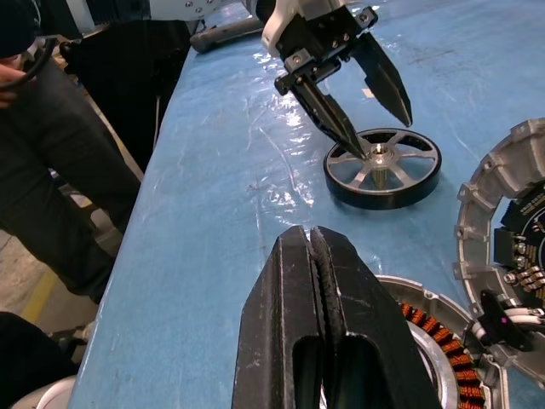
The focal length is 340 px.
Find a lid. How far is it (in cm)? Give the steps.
Position in the image: (504, 281)
Opposite edges: (499, 143), (499, 362)
Size in pixels = 362 - 143 = 219 px
Actual size ≈ 8.5 cm
Distance = focal length × actual size / size in pixels = 340 × 8.5 / 219 = 13.2 cm
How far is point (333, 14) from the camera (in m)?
0.229
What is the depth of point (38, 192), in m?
0.832
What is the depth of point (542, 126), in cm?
11.3
